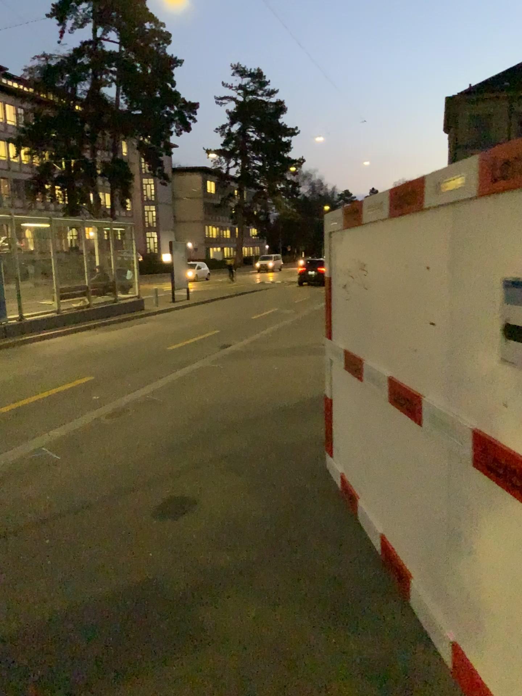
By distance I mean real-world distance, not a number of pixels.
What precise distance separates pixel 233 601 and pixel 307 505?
1220 mm

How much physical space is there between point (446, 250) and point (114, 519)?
289 centimetres

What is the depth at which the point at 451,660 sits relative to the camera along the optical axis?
2.44 meters

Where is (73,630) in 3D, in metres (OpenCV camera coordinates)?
(-0.92, 1.43, 2.84)

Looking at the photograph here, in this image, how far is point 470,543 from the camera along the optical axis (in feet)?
7.36

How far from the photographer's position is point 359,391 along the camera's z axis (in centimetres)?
381

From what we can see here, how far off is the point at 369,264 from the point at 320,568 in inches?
71.1

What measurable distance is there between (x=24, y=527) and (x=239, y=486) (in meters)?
1.56

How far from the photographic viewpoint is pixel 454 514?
7.83ft

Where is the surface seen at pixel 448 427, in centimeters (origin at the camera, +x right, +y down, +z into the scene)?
(79, 36, 242)

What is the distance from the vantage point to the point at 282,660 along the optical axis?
2570 millimetres

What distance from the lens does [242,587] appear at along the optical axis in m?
3.15

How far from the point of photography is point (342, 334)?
407cm

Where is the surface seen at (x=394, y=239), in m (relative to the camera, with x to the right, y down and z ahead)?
(0.70, -0.53, 3.03)

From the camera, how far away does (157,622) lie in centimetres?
288

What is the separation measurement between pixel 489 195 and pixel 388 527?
2.03m

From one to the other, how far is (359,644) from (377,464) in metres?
1.08

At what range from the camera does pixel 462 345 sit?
226 centimetres
